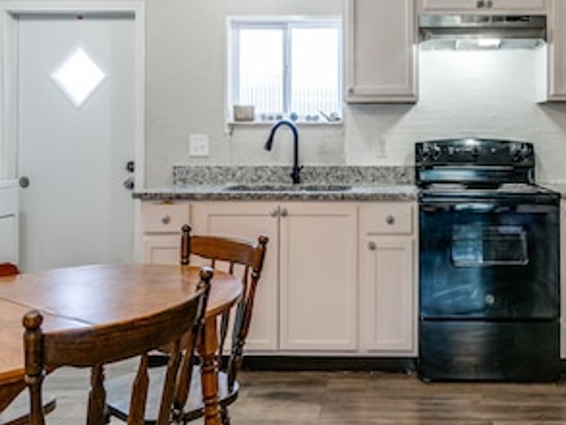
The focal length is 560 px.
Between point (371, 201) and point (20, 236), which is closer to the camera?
point (371, 201)

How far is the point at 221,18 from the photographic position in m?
3.64

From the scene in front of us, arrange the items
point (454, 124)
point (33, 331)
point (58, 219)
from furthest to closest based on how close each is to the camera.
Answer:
point (58, 219), point (454, 124), point (33, 331)

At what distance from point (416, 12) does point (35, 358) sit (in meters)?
2.61

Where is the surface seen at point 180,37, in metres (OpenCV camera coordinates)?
(-0.65, -1.15, 3.71)

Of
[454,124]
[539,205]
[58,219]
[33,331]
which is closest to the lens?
[33,331]

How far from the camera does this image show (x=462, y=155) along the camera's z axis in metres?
3.30

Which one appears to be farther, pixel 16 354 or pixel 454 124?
pixel 454 124

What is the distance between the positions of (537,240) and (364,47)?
1.44m

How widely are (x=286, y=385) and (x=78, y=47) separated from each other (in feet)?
8.40

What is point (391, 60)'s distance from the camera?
310cm

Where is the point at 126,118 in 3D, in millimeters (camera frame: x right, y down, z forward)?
(-1000, -644, 3922)

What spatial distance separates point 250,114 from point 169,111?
536 millimetres

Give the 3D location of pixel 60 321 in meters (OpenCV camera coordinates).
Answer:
(-0.51, 0.25, 1.53)

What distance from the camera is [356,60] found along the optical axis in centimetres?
314

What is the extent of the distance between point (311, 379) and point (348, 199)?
0.93 m

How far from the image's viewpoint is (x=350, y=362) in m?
3.11

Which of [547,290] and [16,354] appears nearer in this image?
[16,354]

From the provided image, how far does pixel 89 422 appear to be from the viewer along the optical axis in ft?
4.10

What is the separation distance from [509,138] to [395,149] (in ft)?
2.37

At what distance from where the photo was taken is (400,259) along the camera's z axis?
294 cm

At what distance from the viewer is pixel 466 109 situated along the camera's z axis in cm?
331

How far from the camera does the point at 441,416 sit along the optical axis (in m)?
2.55
